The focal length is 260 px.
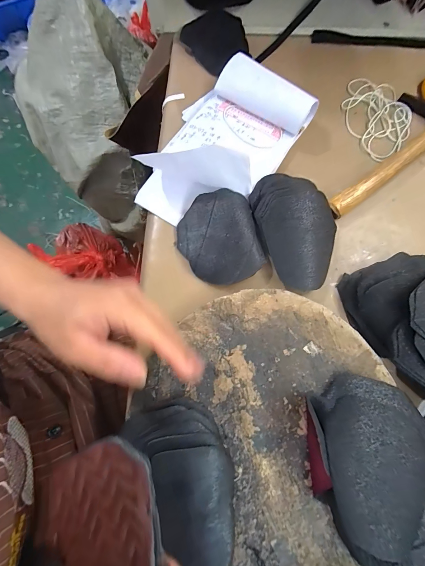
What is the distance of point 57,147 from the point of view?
72.1 centimetres

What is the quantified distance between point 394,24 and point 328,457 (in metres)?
0.583

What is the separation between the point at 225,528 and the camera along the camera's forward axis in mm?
221

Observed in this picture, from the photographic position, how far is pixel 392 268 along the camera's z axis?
26.9 cm

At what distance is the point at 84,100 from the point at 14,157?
68.8 cm

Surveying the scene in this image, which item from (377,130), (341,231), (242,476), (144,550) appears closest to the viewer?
(144,550)

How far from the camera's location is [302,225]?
289mm

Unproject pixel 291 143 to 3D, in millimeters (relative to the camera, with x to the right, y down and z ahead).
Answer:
(105, -185, 340)

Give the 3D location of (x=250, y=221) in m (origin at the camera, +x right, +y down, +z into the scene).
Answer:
(0.044, -0.072, 0.300)

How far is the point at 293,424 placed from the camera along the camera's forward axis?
0.254m

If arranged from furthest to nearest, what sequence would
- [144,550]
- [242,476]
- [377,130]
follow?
[377,130], [242,476], [144,550]

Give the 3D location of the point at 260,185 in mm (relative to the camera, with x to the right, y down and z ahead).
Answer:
(59, -121, 316)

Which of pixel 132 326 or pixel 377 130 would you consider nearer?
pixel 132 326

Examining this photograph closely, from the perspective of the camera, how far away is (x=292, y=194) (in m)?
0.293

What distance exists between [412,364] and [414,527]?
0.416 ft

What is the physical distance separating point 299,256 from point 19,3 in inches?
65.31

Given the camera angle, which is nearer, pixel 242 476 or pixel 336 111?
pixel 242 476

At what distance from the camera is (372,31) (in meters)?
0.384

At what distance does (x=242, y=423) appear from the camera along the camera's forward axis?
0.254m

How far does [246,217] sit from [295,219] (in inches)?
2.19

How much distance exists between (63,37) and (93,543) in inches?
38.19

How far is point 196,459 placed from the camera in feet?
0.753

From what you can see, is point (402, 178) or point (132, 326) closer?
point (132, 326)
